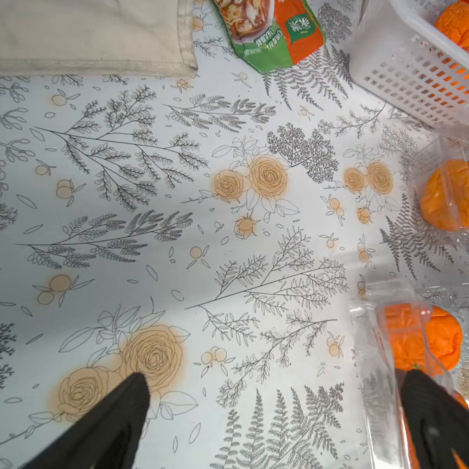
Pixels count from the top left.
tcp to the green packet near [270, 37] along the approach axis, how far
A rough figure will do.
Around 0.28 m
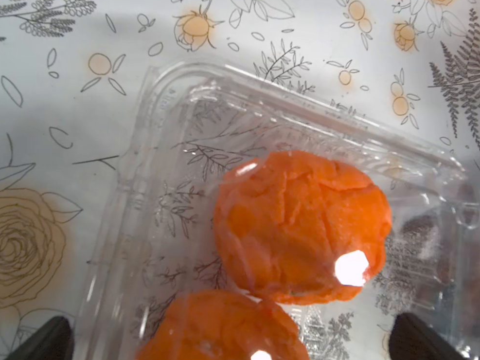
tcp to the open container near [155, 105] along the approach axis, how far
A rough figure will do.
Around 0.08 m
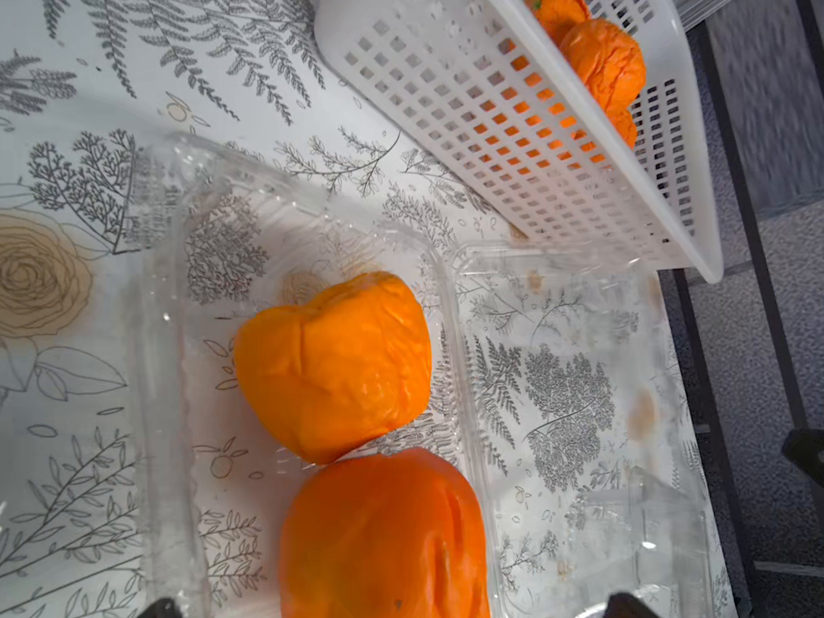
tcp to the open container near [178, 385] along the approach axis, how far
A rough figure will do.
Around 0.08 m
